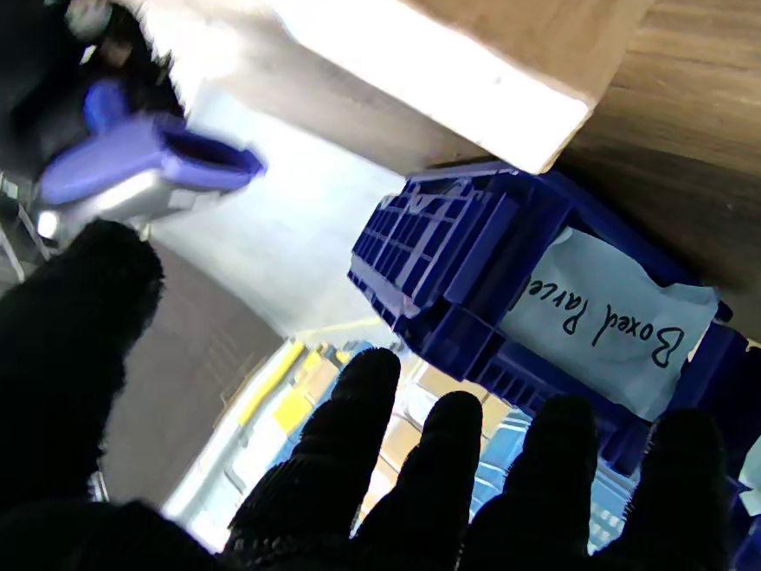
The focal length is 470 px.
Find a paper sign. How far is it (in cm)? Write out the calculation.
Position in the image: (614, 327)
Edges: (576, 377), (638, 264)
Size in pixels = sqrt((638 - 576)**2 + (377 - 264)**2) = 129 px
Real size ~ 8.5 cm
Depth = focal length * real size / size in pixels = 470 * 8.5 / 129 = 31.0 cm
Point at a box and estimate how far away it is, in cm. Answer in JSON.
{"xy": [486, 30], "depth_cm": 12.6}
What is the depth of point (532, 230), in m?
0.28
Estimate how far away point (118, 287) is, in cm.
7.3
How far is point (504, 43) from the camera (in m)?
0.12
